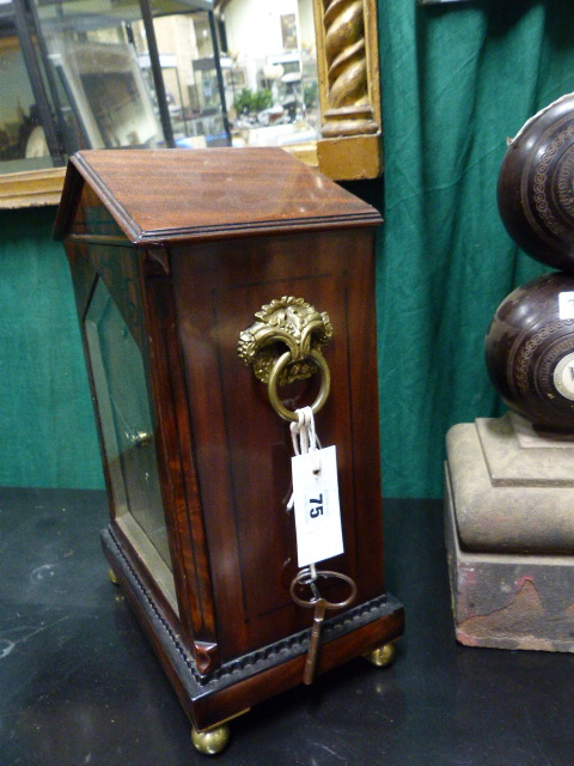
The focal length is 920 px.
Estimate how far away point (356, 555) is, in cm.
61.7
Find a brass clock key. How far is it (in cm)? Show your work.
Position in the image: (318, 611)
Edge pixels: (307, 685), (323, 572)
Size in pixels = sqrt((323 - 307)^2 + (685 - 572)^2) = 114 px
Physical size: about 7.2 cm
Depth = focal length * physical size / size in pixels = 920 * 7.2 / 114 = 58.1 cm
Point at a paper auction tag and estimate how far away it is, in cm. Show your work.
Position in the image: (317, 506)
Edge pixels: (315, 450), (318, 560)
Size in pixels = sqrt((318 - 315)^2 + (560 - 450)^2) = 110 px
Physical size: about 6.9 cm
Depth = focal length * physical size / size in pixels = 920 * 6.9 / 110 = 57.7 cm
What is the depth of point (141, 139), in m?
0.878
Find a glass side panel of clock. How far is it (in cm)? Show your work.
Position in the image: (128, 435)
Edge pixels: (99, 279), (176, 609)
Size in pixels = sqrt((176 - 99)^2 + (609 - 279)^2) = 339 px
Physical size: about 24.2 cm
Depth = focal length * physical size / size in pixels = 920 * 24.2 / 339 = 65.7 cm
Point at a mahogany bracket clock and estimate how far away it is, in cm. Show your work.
Position in the image: (224, 402)
Edge pixels: (195, 153), (267, 694)
Size in pixels = sqrt((267 - 195)^2 + (694 - 153)^2) = 546 px
Physical size: about 33.5 cm
Depth = focal length * physical size / size in pixels = 920 * 33.5 / 546 = 56.4 cm
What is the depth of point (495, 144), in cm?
76.5
